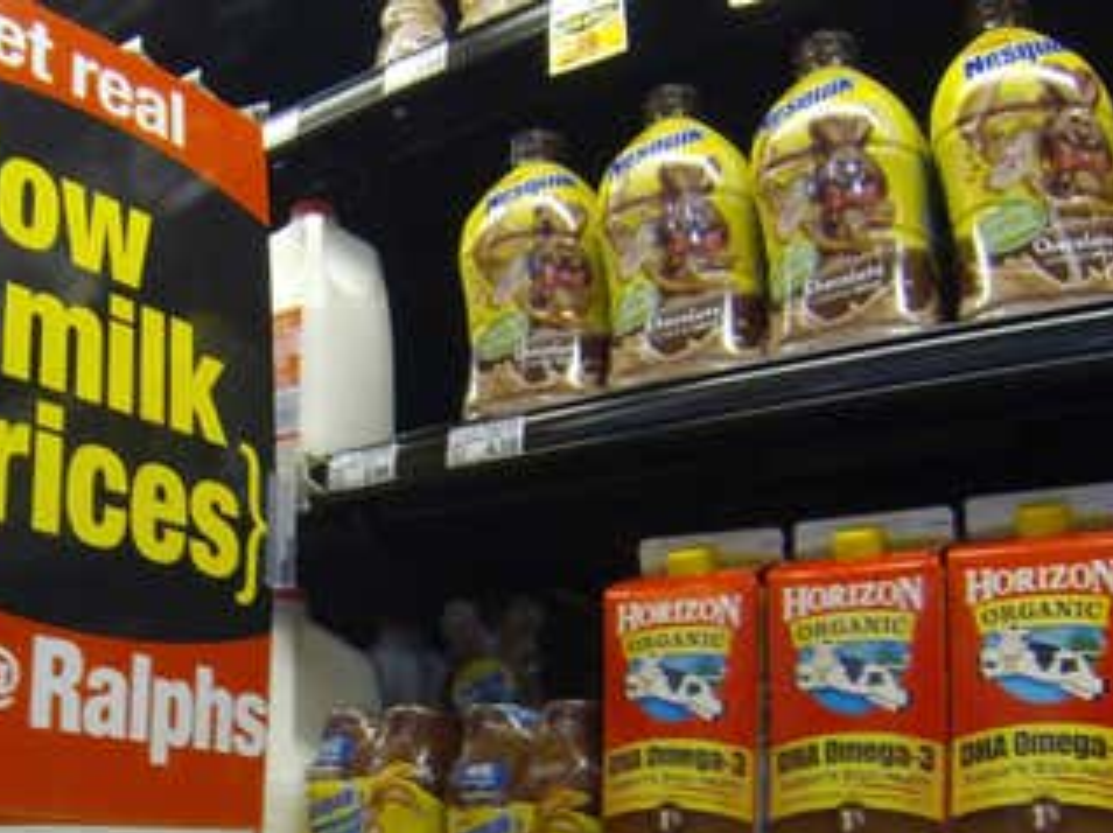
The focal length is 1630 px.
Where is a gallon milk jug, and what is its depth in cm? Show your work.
Pixel: (330, 334)
Edge pixels: (316, 201), (341, 449)
Span in the image = √((341 − 316)² + (449 − 201)²) = 249 px
True span ≈ 19.6 cm
Depth = focal length × true span ÷ span in the image = 1630 × 19.6 ÷ 249 = 128.3 cm
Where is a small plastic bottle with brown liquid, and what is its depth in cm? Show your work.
Pixel: (680, 246)
Edge pixels: (673, 85), (687, 372)
Span in the image = √((687 − 673)² + (372 − 85)²) = 287 px
True span ≈ 19.2 cm
Depth = focal length × true span ÷ span in the image = 1630 × 19.2 ÷ 287 = 109.0 cm
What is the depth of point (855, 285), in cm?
100.5
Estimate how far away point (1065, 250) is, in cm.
94.5
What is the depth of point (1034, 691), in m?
0.887
